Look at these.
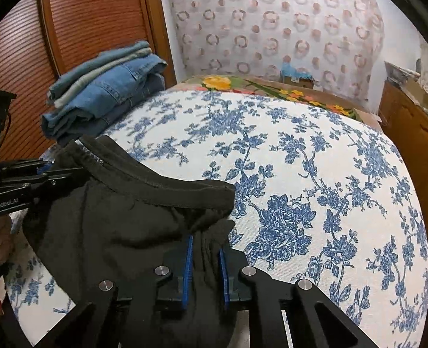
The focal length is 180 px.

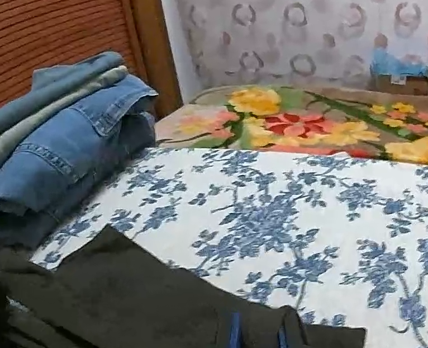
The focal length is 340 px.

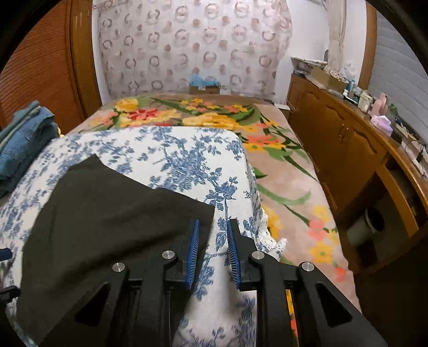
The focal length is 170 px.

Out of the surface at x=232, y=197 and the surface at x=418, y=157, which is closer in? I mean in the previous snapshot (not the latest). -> the surface at x=232, y=197
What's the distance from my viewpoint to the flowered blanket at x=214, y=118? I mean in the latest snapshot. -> 925 mm
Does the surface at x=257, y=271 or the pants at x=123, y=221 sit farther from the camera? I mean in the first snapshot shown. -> the pants at x=123, y=221
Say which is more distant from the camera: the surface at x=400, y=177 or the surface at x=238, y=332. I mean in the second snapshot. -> the surface at x=400, y=177
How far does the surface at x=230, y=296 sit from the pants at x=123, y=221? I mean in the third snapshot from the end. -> 120 mm
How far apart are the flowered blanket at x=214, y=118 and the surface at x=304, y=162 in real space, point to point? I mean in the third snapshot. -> 555 mm
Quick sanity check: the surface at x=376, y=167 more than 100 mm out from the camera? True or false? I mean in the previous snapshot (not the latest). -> true
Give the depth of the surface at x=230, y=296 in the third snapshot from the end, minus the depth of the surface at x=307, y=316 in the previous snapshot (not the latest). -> -137 mm
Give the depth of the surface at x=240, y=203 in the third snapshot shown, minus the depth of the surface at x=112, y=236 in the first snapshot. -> 45 mm
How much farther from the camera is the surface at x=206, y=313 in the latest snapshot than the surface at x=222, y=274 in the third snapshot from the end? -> 28 mm
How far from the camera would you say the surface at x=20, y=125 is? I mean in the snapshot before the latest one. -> 314 mm
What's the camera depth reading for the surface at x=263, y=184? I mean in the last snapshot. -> 574 mm
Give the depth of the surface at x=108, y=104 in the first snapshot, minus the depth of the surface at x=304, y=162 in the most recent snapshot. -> -420 mm
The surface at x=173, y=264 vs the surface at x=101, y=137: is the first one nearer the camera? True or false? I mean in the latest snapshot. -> true
